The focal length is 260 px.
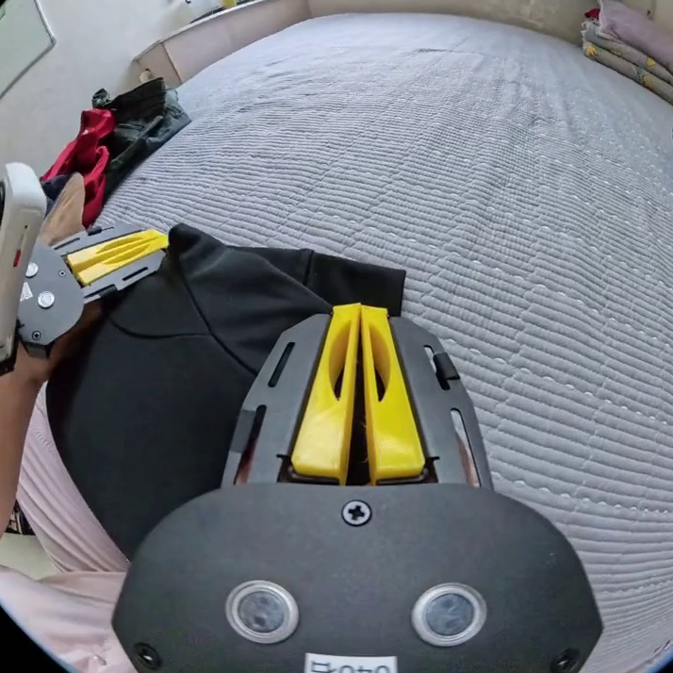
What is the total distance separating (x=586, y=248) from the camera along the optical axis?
16.3 centimetres

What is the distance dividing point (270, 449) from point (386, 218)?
0.677 ft

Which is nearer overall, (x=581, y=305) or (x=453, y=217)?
(x=581, y=305)

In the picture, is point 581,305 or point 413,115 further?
point 413,115

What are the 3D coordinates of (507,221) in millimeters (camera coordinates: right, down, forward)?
(151, -99, 188)

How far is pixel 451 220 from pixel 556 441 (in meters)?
0.189

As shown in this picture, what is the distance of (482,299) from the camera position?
0.557ft

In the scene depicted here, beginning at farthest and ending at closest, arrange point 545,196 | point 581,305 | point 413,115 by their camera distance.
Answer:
point 413,115 > point 545,196 > point 581,305

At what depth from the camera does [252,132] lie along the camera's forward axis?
0.328 metres

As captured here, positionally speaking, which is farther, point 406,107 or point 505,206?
point 406,107

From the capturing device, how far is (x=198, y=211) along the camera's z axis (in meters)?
0.272

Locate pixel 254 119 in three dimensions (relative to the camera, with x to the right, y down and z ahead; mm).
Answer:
(-151, -367, 350)

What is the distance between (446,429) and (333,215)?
0.209 metres

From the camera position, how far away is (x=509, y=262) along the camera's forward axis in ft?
0.573

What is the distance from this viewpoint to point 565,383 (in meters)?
0.136

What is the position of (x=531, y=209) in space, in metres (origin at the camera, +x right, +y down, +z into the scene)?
(0.183, -0.116, 0.188)

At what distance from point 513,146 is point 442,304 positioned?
25.1cm

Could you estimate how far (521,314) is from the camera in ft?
0.524

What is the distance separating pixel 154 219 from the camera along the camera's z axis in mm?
290

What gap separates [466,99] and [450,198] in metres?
0.262

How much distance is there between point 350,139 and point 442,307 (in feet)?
0.807

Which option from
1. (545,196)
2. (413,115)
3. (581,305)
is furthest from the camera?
(413,115)

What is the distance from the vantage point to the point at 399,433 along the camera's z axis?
0.068 metres
